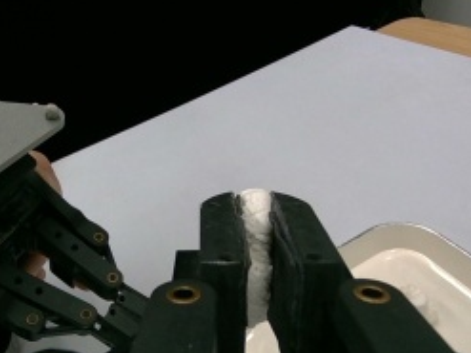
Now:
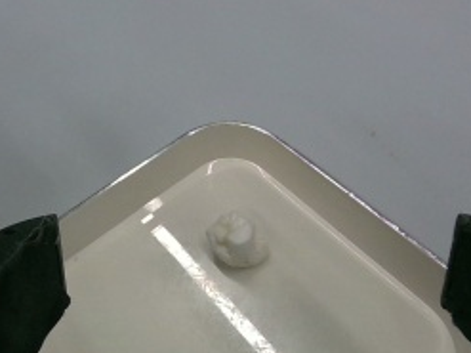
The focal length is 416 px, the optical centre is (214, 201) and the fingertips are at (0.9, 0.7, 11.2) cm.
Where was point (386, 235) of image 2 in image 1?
out of view
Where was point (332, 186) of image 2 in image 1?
out of view
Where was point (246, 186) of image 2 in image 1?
[417, 269]
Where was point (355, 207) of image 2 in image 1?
out of view
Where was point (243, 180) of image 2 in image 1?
[413, 265]
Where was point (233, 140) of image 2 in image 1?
[406, 236]
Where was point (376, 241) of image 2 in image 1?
out of view
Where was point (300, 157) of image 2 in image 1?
[461, 250]
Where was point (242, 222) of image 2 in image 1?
[419, 291]
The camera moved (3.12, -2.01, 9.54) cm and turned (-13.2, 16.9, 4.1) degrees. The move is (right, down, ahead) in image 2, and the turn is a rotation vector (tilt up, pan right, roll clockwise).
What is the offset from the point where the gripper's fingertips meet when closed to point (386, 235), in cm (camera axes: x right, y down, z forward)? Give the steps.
Match in image 1: out of view, so can't triangulate
Depth ≈ 15.7 cm
Right of the camera = (x - centre x) · depth / focal length = (386 - 214) · 15.7 / 416 = 6.5 cm
Down from the camera = (y - centre y) · depth / focal length = (235 - 201) · 15.7 / 416 = 1.3 cm
Offset = (right, down, depth) - fingertips = (6.5, 1.3, 15.7) - (0.9, 0.7, 11.2) = (5.6, 0.6, 4.5) cm
Would the fingertips close on that exact spot? no
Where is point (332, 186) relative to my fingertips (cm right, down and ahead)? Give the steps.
Match in image 1: out of view, so can't triangulate
Depth ≈ 16.8 cm
Right of the camera = (x - centre x) · depth / focal length = (332 - 214) · 16.8 / 416 = 4.8 cm
Down from the camera = (y - centre y) · depth / focal length = (186 - 201) · 16.8 / 416 = -0.6 cm
Offset = (right, down, depth) - fingertips = (4.8, -0.6, 16.8) - (0.9, 0.7, 11.2) = (3.9, -1.3, 5.6) cm
Would the fingertips close on that exact spot? no
